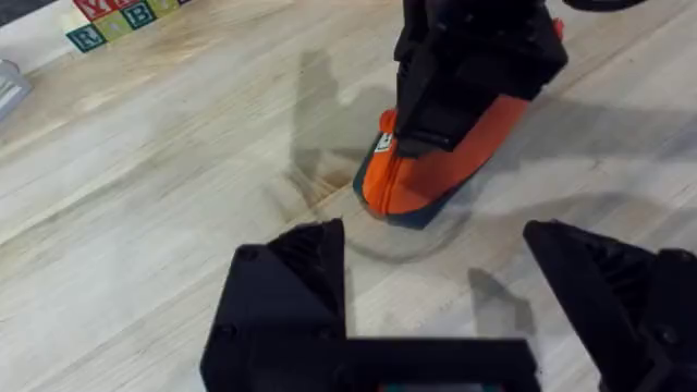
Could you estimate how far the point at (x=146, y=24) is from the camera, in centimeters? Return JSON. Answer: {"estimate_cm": 45.8}
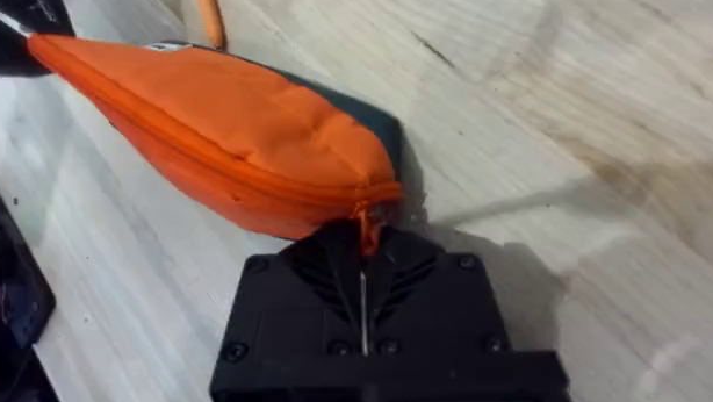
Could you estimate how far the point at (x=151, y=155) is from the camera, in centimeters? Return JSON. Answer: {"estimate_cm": 20.5}
